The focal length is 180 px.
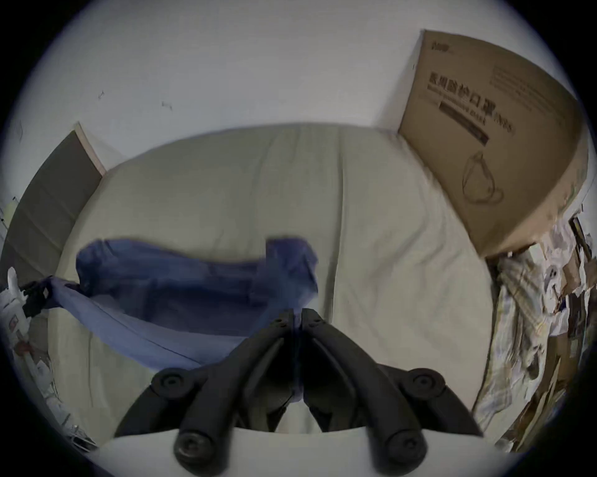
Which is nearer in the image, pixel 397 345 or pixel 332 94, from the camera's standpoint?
pixel 397 345

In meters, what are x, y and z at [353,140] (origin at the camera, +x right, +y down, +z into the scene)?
(0.171, -0.308, 0.481)

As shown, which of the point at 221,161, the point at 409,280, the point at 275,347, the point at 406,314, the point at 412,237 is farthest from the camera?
the point at 221,161

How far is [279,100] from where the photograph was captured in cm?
49.2

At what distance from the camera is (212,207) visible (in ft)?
1.065

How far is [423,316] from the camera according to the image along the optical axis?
0.708ft

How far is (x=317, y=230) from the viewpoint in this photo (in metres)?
0.295

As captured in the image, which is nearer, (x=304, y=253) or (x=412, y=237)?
(x=304, y=253)

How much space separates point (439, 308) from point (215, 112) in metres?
0.845

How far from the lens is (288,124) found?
536 mm

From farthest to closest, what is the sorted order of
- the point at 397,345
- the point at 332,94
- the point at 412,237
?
1. the point at 332,94
2. the point at 412,237
3. the point at 397,345

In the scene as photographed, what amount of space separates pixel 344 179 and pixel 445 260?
27.4 cm

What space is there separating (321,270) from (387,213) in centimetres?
18.6

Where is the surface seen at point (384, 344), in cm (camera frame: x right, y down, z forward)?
(11.9, 14.7, 19.8)

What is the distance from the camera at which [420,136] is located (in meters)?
0.453

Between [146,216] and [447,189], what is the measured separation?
2.631ft

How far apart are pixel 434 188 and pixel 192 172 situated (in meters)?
0.664

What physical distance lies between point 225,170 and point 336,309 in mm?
387

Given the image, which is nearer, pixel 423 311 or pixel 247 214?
pixel 423 311

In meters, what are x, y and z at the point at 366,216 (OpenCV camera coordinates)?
(0.127, -0.041, 0.314)

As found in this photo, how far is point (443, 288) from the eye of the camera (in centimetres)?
23.8

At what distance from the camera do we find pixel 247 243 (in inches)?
11.07

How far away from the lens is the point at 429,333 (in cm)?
20.0
